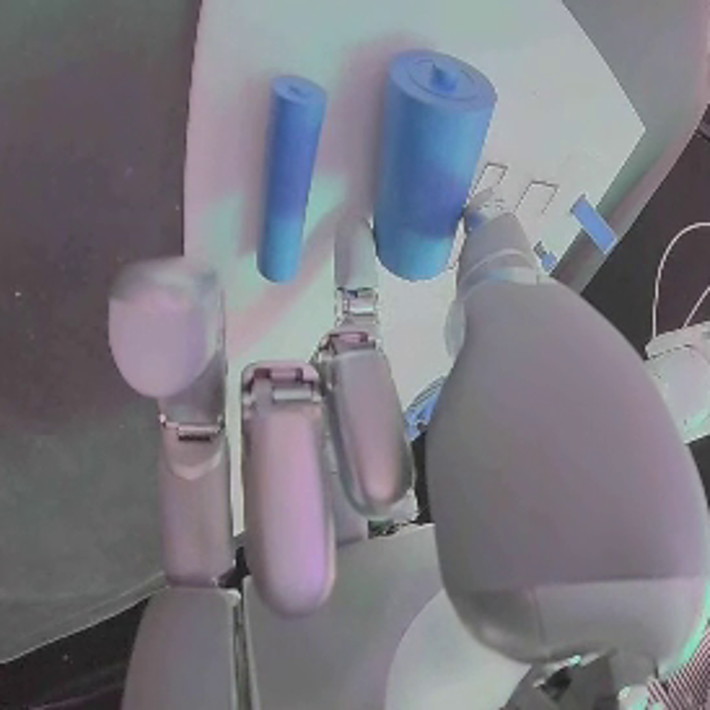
farther item, the thin blue peg at <291, 172> vs the spot at pixel <605, 32>:
spot at pixel <605, 32>
the spot at pixel <263, 73> distance to camera (centimetres):
8
the spot at pixel <576, 112> vs the spot at pixel <358, 213> nearer camera:
spot at pixel <358, 213>
